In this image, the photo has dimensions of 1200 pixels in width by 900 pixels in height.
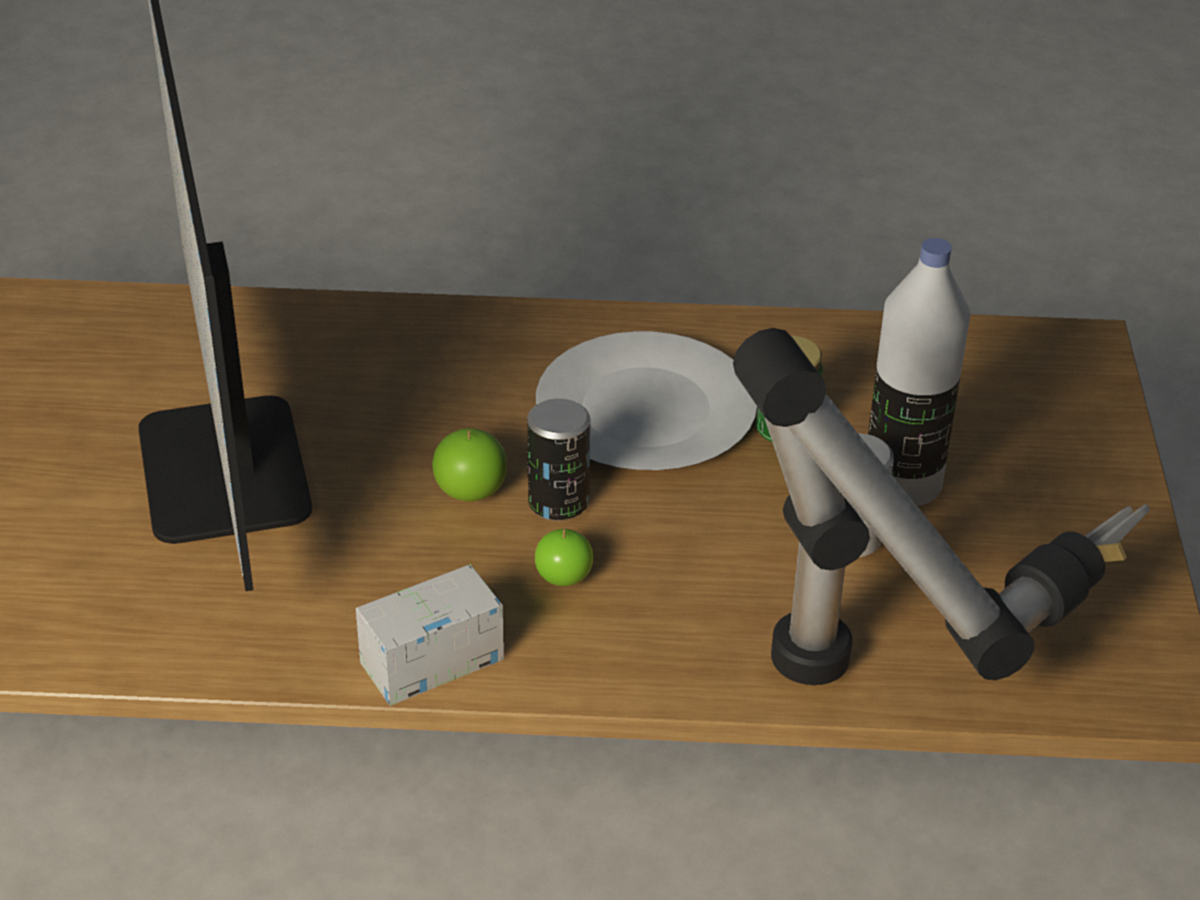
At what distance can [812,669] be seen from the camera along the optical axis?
200.3 cm

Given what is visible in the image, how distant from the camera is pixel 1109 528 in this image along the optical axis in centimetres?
207.3

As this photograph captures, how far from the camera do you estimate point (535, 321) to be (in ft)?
8.120

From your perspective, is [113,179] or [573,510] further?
[113,179]

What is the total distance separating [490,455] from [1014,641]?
0.596 meters

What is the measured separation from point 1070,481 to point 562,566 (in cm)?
59.0

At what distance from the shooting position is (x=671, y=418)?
2.331 metres

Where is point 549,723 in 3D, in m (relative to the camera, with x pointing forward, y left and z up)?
(1.994, 0.049, -0.265)

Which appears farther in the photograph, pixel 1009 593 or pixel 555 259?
pixel 555 259

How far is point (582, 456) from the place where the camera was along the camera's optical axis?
7.064ft

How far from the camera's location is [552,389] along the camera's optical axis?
2.353 meters

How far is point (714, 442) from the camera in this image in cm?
228.6

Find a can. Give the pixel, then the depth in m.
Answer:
[558, 459], 2.140 m

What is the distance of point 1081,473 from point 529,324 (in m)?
0.672

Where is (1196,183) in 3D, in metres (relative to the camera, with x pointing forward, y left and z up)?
(4.105, -1.192, 0.533)

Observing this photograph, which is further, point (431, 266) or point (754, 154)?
point (754, 154)

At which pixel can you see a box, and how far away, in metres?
(430, 634), 1.963 metres

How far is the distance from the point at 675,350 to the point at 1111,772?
99.5cm

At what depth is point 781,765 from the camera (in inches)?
114.88
